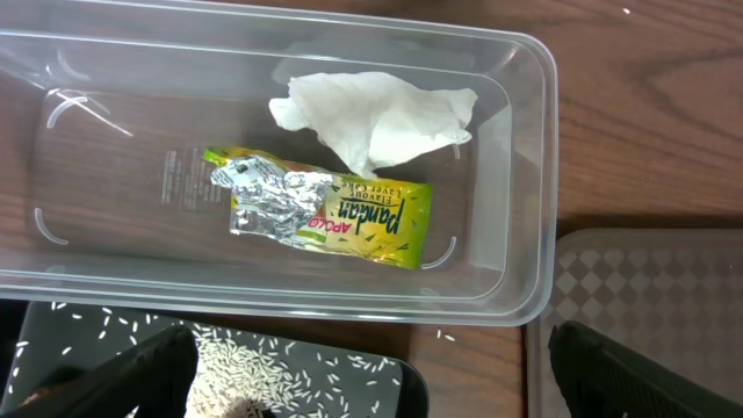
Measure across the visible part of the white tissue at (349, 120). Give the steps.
Actual size: about 11.4 cm
Edges: (270, 106), (465, 142)
Size in pixels = sqrt((465 - 270)^2 + (142 - 106)^2) = 198 px
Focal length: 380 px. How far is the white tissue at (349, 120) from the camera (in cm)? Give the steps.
Distance = focal length * actual size / size in pixels = 380 * 11.4 / 198 = 21.9 cm
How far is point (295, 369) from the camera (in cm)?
24.7
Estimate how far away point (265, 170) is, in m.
0.212
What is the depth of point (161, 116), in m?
0.259
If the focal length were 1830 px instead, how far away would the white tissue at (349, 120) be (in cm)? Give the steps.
Distance = focal length * actual size / size in pixels = 1830 * 11.4 / 198 = 105.4 cm
